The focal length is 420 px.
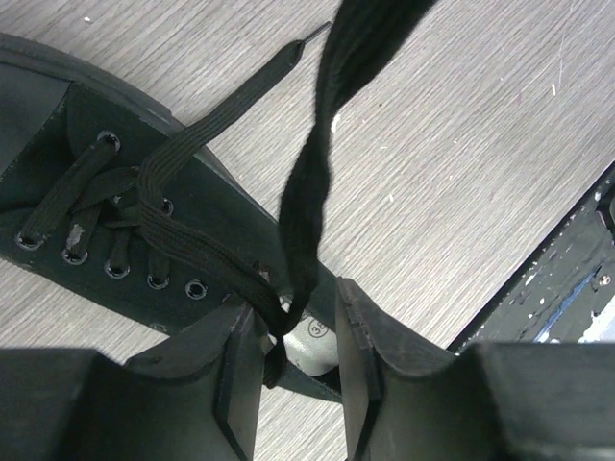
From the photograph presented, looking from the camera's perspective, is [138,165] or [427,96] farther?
[427,96]

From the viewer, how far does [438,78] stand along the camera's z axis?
265mm

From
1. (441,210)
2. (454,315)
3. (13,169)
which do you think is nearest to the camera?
(13,169)

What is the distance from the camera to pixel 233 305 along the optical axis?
10.9 centimetres

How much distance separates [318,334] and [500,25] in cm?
23.5

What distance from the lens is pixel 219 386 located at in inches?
2.65

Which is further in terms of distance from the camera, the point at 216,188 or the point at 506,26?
the point at 506,26

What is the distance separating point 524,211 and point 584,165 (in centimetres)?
7.3

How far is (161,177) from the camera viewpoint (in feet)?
0.576

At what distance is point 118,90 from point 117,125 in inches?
0.58

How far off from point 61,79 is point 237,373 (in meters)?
0.135

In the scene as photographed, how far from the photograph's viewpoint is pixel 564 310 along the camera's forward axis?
1.189ft

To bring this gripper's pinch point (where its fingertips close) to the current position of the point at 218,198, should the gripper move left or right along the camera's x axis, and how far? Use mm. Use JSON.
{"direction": "left", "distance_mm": 37}

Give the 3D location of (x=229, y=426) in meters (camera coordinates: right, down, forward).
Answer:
(-0.014, 0.035, 0.074)

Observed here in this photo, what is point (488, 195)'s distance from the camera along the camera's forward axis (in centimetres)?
30.3

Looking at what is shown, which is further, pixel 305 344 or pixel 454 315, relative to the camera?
pixel 454 315

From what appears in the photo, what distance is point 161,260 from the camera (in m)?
0.171

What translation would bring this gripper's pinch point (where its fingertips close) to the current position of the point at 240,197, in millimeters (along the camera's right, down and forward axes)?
(-29, -34, 48)

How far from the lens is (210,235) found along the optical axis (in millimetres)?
184

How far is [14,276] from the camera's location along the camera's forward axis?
0.635ft

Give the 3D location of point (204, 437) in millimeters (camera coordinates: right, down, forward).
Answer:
(-15, 31, 61)

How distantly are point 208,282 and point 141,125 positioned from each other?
0.234ft

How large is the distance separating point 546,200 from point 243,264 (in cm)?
26.7

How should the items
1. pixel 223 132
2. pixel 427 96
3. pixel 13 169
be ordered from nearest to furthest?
pixel 13 169 → pixel 223 132 → pixel 427 96

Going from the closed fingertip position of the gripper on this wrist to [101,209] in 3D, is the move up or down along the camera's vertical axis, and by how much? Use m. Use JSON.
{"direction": "up", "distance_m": 0.027}

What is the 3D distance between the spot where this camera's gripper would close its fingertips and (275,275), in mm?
52

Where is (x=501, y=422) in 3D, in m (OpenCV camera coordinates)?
(0.015, 0.015, 0.031)
